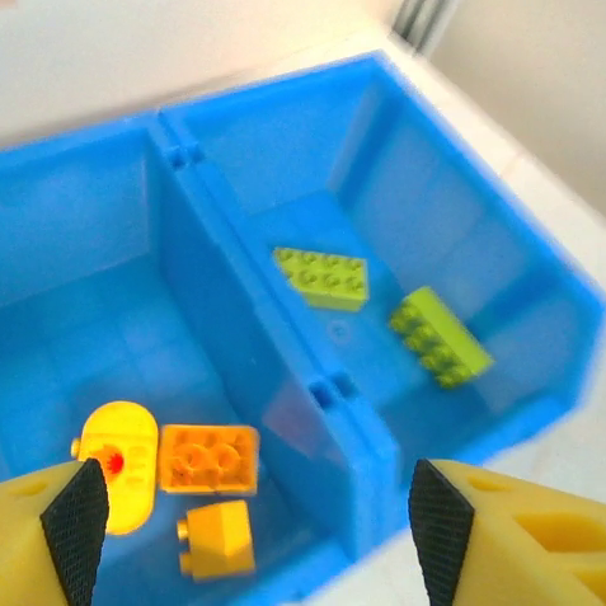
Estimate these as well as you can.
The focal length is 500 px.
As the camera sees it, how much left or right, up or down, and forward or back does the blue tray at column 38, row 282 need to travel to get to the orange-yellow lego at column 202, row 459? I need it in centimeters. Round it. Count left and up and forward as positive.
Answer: -11, -9, -5
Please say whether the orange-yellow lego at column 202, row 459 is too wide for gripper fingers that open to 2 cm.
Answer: Yep.
